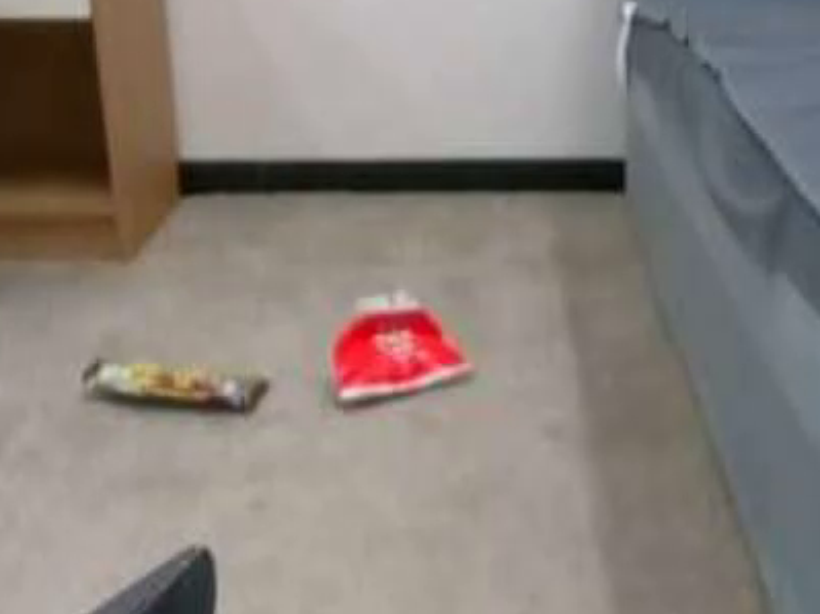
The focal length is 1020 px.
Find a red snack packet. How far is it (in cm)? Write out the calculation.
Pixel: (393, 350)
Edge pixels: (334, 357), (446, 333)
Size in pixels = √((446 - 334)² + (357 - 333)²) = 115 px
Actual size ≈ 14.0 cm
Depth = focal length × actual size / size in pixels = 1020 × 14.0 / 115 = 124.2 cm
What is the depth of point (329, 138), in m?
1.840
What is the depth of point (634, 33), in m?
1.374
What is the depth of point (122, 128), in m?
1.535
